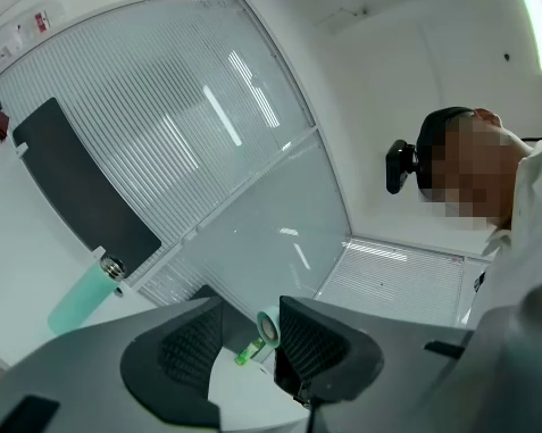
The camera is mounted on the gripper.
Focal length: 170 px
### Which one is deeper in the image, the spot at pixel column 194, row 69 or the lid at column 266, row 326? Tell me briefly.
I think the spot at pixel column 194, row 69.

### How much distance lies between the lid at column 266, row 326 and the spot at pixel column 194, row 69, point to point? Measure in feet. Tell me briefly.
Approximately 3.7 feet.

### Depth reading at the spot at pixel column 309, row 67? Measure in feet. Tell me briefly.
4.0 feet from the camera.

### Farther one, the spot at pixel column 364, row 133 or the spot at pixel column 274, row 196? Tell me briefly.
The spot at pixel column 364, row 133 is the farther one.

### What depth would a depth sensor at the camera report for the spot at pixel column 378, row 105? Measure in feet. Tell me briefly.
4.0 feet.

### What's the camera depth reading for the spot at pixel column 284, row 271? Measure in feet. Tell me briefly.
It's about 4.1 feet away.

### Is it more than 3 feet from the camera to the spot at pixel column 366, row 218? Yes or no?
yes

